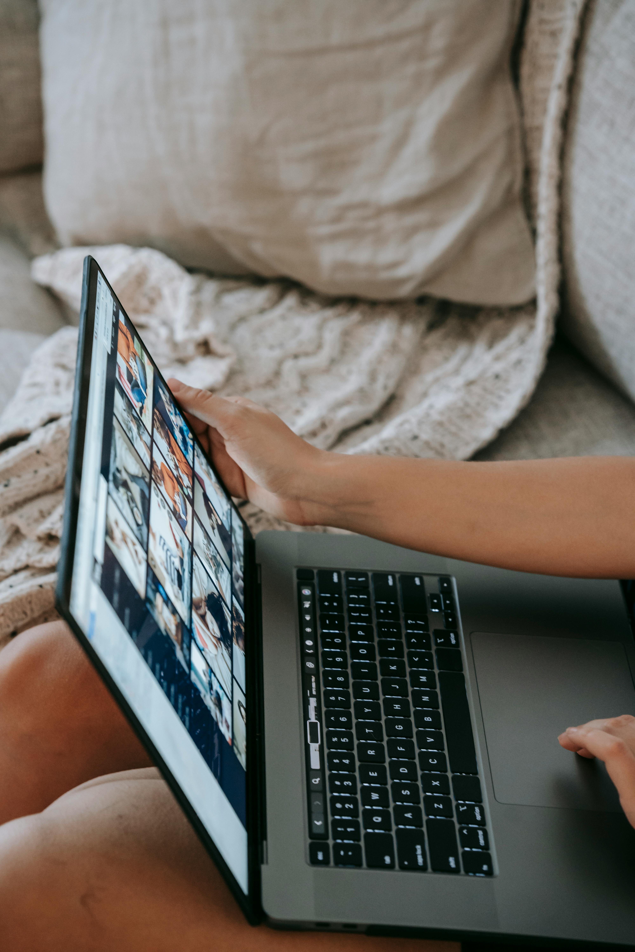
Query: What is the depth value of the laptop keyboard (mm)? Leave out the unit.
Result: 686
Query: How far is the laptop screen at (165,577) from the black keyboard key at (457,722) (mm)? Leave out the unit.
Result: 237
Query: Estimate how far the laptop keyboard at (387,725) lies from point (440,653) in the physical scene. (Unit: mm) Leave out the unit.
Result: 72
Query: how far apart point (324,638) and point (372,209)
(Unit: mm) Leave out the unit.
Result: 481
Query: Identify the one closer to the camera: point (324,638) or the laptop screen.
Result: laptop screen
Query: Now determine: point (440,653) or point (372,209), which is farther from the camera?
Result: point (372,209)
